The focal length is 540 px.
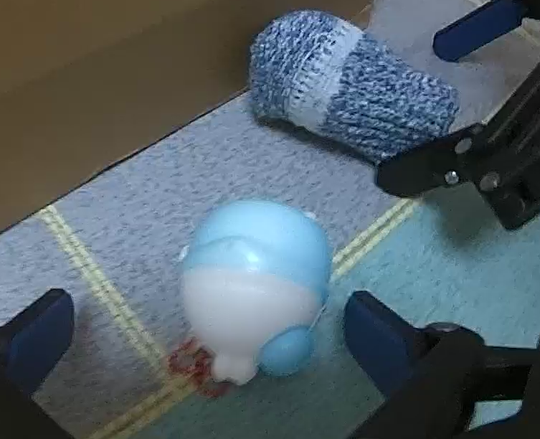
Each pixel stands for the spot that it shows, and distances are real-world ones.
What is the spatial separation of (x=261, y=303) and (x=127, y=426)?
6.1 cm

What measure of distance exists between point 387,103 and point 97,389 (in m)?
0.14

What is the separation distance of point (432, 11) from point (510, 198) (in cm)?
19.0

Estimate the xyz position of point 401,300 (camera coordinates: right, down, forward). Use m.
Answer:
(0.048, 0.030, 0.188)

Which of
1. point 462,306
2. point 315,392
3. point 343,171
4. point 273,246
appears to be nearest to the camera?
point 273,246

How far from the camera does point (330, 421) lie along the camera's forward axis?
160mm

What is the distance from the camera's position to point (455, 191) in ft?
0.72

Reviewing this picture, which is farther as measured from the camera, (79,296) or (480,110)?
(480,110)

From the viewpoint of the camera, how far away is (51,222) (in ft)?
0.62

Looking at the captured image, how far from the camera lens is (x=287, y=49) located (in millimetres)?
190

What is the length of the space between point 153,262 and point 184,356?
0.04 meters

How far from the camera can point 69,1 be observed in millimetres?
130

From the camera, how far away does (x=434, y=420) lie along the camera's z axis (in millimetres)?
72

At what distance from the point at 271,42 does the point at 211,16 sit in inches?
1.02

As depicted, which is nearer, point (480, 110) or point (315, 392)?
point (315, 392)

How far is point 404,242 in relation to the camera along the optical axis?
203 mm

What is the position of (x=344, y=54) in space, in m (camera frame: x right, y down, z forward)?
(0.028, -0.060, 0.187)

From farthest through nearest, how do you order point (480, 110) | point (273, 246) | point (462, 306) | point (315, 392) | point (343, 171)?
point (480, 110)
point (343, 171)
point (462, 306)
point (315, 392)
point (273, 246)

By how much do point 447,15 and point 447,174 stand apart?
0.544 feet

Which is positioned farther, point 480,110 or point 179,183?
point 480,110

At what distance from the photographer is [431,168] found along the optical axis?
0.622 feet

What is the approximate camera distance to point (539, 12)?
214 mm

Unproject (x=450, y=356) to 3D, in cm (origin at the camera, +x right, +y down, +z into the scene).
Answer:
(3.3, 2.5, 9.1)
